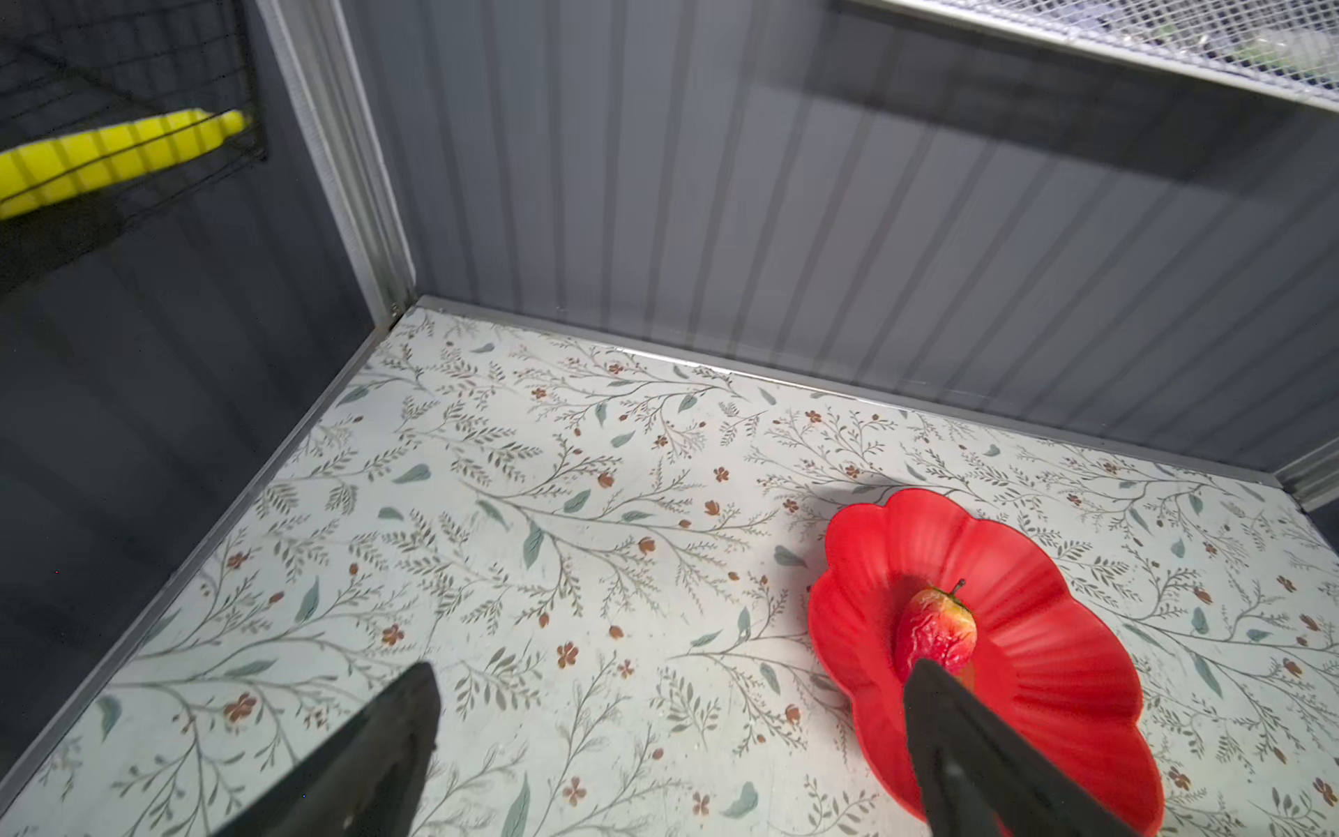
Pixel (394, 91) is 20.4 cm above the work surface.
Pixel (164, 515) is 0.0 cm above the work surface.
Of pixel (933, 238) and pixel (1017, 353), pixel (933, 238) is higher.
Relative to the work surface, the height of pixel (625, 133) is 21.0 cm.
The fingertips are 28.1 cm off the work surface.
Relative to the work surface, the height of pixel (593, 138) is 20.0 cm.
